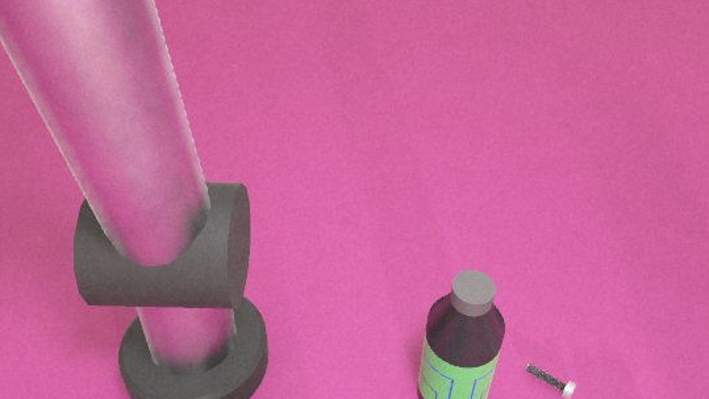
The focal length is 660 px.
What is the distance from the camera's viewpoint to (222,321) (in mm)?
501

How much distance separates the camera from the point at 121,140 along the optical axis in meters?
0.326

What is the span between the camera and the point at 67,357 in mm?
567

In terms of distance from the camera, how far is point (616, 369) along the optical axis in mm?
559

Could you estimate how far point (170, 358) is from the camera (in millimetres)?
502

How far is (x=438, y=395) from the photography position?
0.502 meters

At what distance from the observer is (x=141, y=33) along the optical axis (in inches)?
11.53

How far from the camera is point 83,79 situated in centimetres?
29.1
